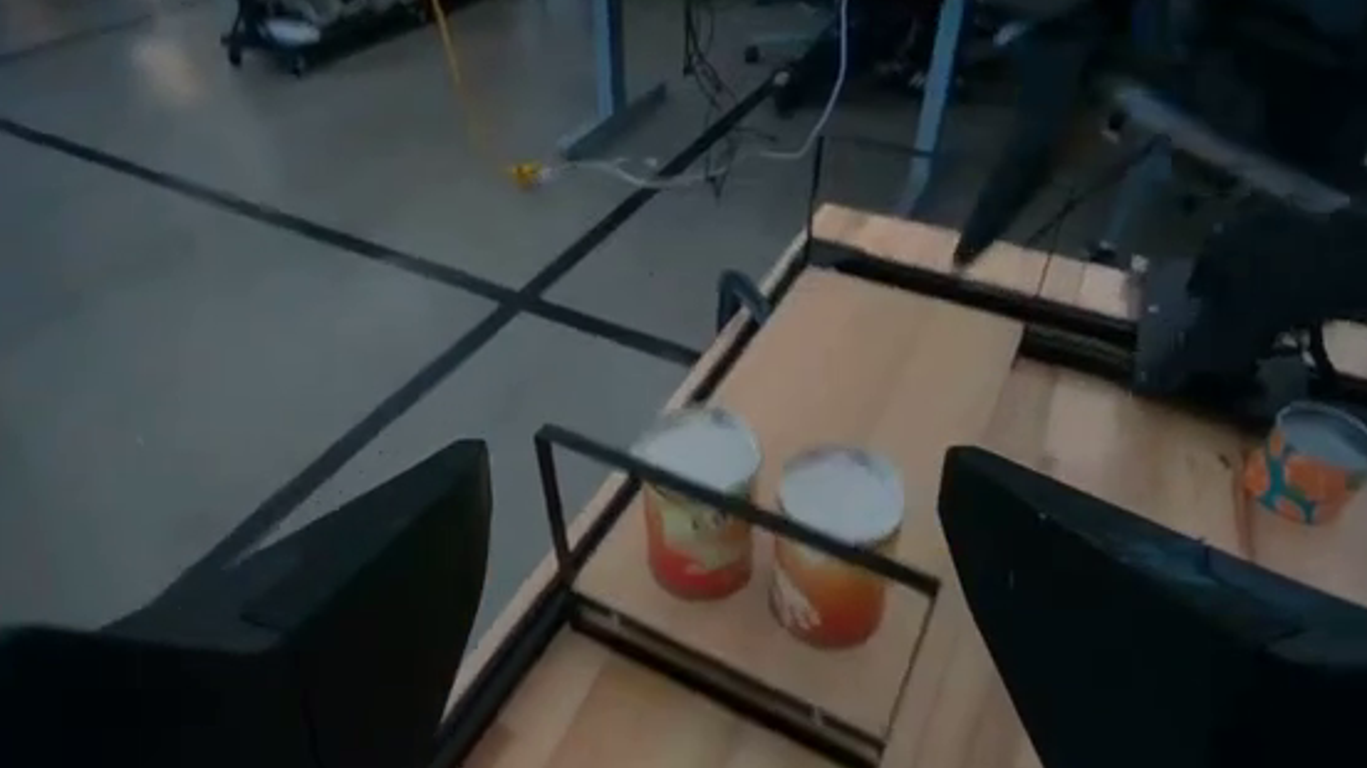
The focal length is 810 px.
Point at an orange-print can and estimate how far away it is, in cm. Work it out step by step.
Location: (1318, 457)
Opposite edges: (1273, 512), (1350, 415)
Size in pixels = √((1350 - 1273)² + (512 - 415)²) = 124 px
True size ≈ 8.9 cm
Distance = focal length × true size / size in pixels = 810 × 8.9 / 124 = 58.1 cm
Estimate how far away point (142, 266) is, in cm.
242.8
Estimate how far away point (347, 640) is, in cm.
6.5
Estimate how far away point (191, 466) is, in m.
1.785
